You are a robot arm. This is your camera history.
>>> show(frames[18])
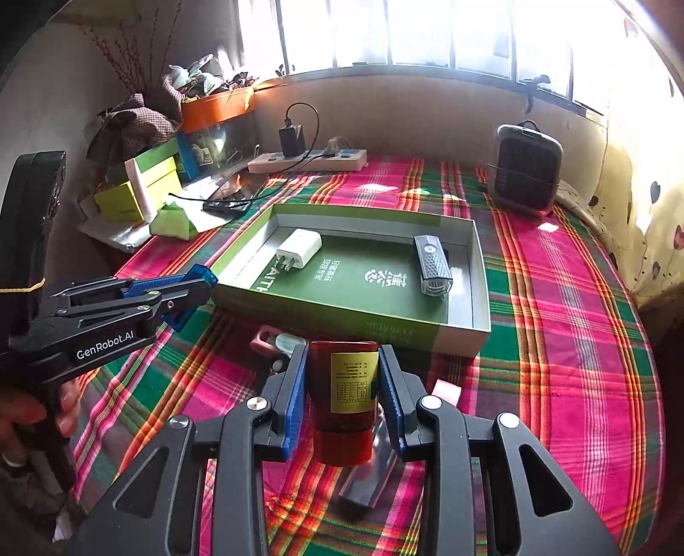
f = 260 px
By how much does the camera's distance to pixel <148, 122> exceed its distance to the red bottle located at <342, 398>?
roughly 0.283 meters
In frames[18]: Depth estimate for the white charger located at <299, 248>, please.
roughly 0.259 meters
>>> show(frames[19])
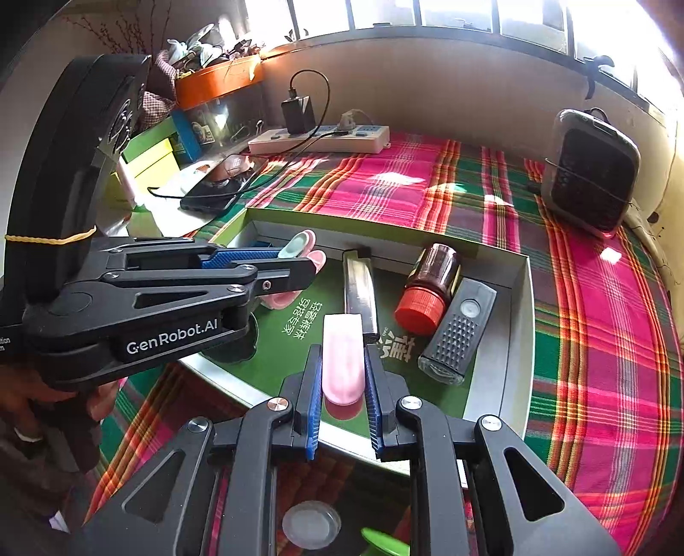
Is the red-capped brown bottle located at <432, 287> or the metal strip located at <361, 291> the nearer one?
the red-capped brown bottle
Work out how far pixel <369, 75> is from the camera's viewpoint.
roughly 0.387 meters
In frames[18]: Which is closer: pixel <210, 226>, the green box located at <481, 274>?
the green box located at <481, 274>
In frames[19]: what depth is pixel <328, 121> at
roughly 0.500 meters
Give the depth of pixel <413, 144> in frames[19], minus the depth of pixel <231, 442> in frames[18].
0.312 meters
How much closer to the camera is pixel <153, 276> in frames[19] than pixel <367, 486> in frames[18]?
0.037 meters
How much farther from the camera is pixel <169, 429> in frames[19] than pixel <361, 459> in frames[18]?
0.041 meters
